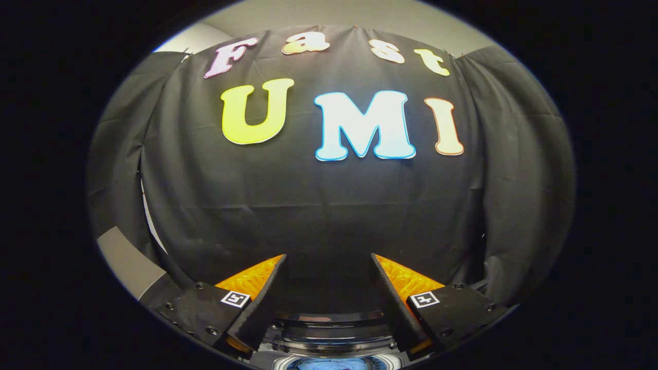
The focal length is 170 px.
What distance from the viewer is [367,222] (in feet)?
1.987

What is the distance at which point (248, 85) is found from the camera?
51.0 cm

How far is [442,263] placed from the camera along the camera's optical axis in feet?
2.138

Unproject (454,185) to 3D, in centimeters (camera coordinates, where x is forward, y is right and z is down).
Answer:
(57.2, 50.8, -3.1)

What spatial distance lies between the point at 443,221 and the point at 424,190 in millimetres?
199

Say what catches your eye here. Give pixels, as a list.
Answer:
- washing machine (329, 334)

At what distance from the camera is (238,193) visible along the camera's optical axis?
59.1 cm

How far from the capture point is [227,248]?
24.11 inches

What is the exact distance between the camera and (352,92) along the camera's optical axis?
20.73 inches

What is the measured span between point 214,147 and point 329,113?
48.9cm

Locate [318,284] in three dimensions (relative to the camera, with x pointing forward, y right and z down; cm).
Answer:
(66.3, -6.6, 48.9)

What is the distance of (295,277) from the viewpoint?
2.154ft

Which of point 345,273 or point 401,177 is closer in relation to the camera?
point 401,177

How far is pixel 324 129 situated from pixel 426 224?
0.580 metres

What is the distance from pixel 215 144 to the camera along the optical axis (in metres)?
0.540

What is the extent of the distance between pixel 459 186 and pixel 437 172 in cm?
14.6

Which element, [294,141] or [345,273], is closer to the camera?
[294,141]

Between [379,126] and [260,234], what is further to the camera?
[260,234]
